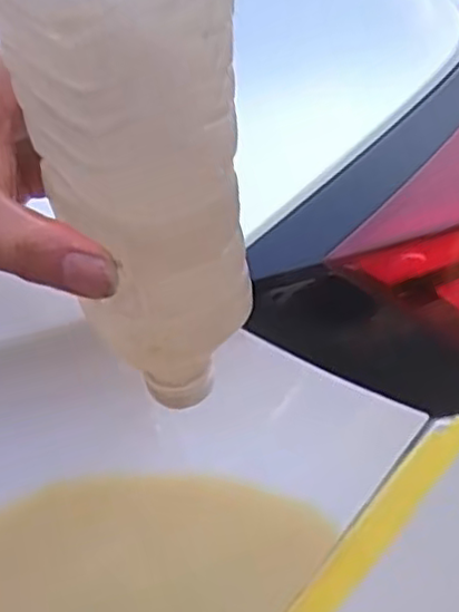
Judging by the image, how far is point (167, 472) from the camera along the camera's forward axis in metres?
0.387

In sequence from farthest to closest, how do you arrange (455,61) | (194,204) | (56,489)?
(455,61)
(56,489)
(194,204)

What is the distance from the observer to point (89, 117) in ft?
0.636

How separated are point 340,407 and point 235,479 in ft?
0.233

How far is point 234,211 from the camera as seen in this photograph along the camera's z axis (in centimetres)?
23.9

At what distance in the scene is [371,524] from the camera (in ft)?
1.436

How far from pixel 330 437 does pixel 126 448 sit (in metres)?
0.117

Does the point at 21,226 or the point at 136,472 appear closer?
the point at 21,226

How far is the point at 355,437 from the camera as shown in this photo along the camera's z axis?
1.399 feet

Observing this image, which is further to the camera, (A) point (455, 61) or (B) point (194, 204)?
(A) point (455, 61)

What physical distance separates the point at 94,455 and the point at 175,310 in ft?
0.480

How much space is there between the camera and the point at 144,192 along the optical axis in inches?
8.44

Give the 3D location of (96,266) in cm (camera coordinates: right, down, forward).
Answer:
(-4.2, -1.2, 22.8)

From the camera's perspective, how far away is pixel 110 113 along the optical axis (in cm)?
19.2

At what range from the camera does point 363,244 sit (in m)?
0.398

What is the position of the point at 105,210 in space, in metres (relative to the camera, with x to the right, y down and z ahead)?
(-0.038, -0.030, 0.223)

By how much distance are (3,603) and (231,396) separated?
15.3 centimetres

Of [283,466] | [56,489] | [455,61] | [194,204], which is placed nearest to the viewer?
[194,204]

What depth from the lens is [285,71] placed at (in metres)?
0.596

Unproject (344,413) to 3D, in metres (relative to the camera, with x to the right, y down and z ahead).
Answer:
(0.063, 0.058, 0.421)

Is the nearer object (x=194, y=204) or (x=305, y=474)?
(x=194, y=204)

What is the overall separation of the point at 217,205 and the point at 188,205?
0.041ft

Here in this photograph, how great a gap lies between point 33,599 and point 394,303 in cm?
24.4
